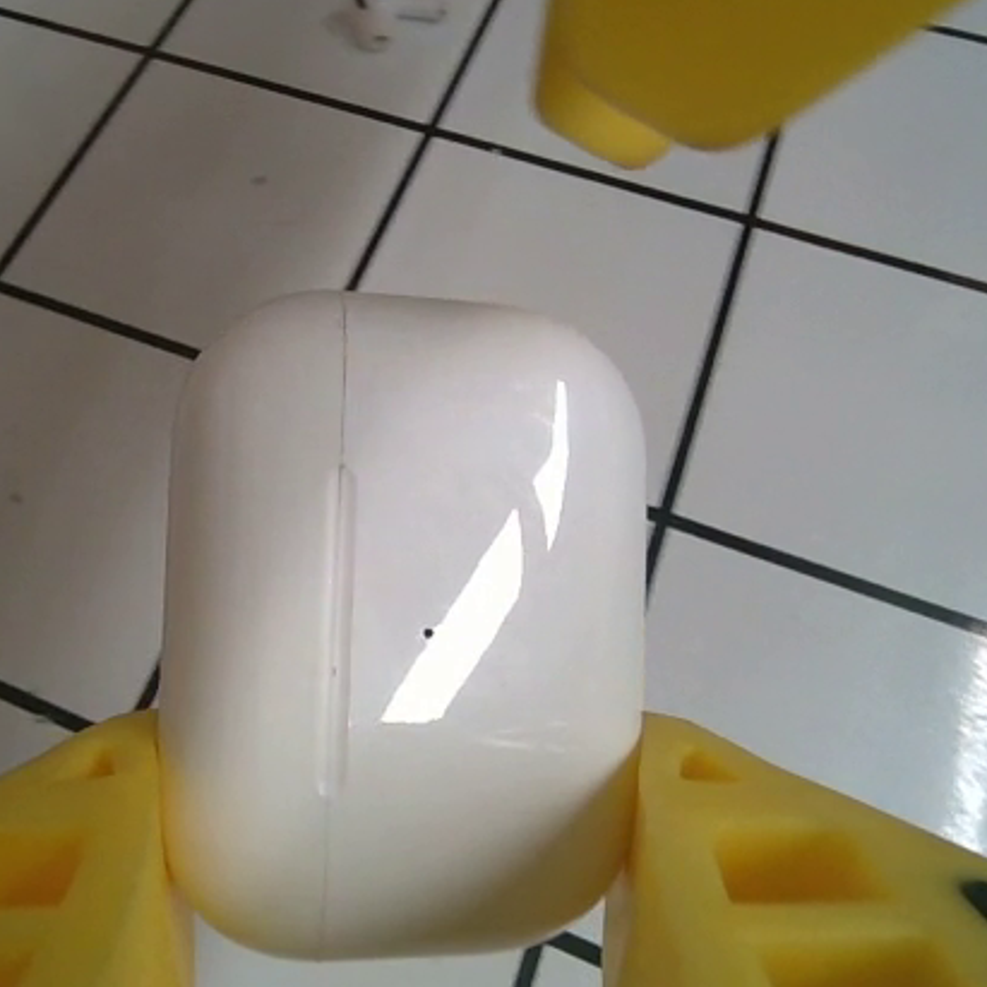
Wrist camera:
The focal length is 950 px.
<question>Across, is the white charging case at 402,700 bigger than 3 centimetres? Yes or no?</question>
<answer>Yes</answer>
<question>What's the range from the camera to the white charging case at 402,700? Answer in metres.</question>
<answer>0.077 metres</answer>
